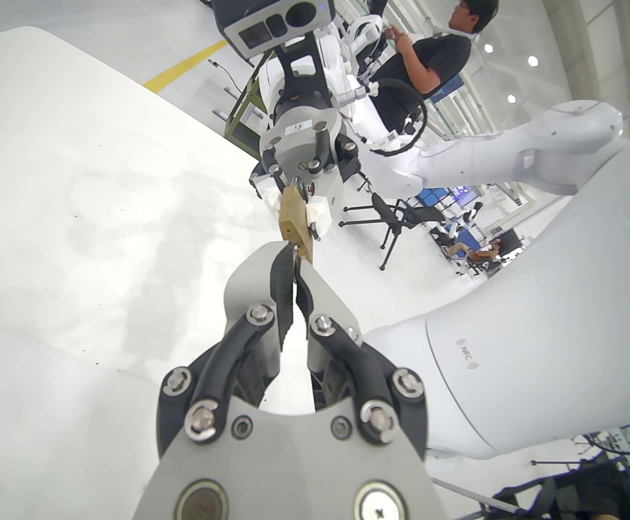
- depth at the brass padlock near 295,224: 13.1 centimeters
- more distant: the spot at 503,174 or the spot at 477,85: the spot at 477,85
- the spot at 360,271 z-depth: 212.2 centimeters
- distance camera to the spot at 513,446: 26.7 centimeters
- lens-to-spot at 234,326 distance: 8.4 centimeters
